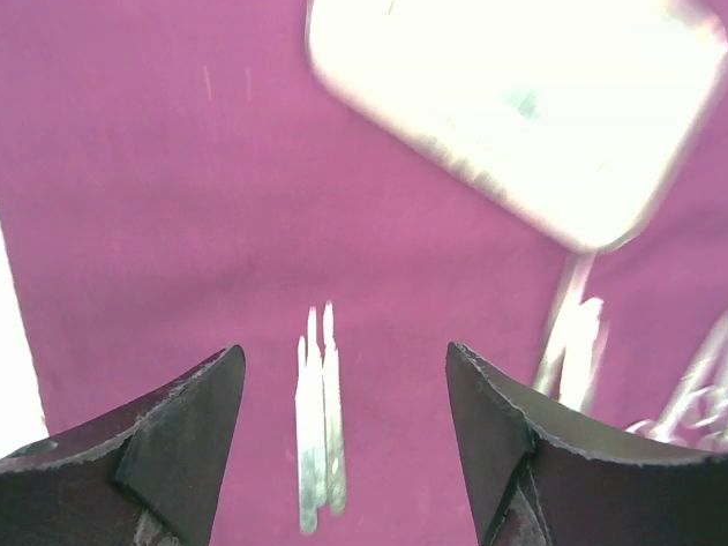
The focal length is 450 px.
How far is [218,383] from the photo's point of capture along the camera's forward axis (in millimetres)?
122

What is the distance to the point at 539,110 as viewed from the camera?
294 millimetres

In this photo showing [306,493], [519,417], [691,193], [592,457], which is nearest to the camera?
[592,457]

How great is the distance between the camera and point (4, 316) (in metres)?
0.25

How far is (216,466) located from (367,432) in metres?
0.18

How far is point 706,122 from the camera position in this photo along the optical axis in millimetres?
315

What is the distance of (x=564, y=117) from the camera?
297mm

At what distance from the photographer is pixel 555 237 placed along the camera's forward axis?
0.991ft

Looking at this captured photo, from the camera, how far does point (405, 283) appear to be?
288 mm

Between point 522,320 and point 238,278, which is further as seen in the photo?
point 522,320

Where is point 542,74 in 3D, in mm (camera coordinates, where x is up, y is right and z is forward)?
(130, 118, 293)

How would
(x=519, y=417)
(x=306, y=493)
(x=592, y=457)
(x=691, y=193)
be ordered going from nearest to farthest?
(x=592, y=457) < (x=519, y=417) < (x=306, y=493) < (x=691, y=193)

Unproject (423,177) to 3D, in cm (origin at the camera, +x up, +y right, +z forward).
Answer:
(6.1, 3.8, 28.6)

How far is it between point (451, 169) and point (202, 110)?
0.15m

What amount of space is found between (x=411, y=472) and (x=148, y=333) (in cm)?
19.0

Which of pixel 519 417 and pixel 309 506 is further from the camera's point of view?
pixel 309 506

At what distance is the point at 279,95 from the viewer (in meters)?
0.27

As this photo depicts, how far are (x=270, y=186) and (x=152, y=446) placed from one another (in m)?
0.21

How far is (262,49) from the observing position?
26.5 cm

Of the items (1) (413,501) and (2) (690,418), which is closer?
(1) (413,501)

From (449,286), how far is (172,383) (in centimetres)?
21.1

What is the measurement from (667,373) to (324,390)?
0.829 feet

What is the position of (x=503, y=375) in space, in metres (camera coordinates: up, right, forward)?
(-0.026, 0.036, 0.113)
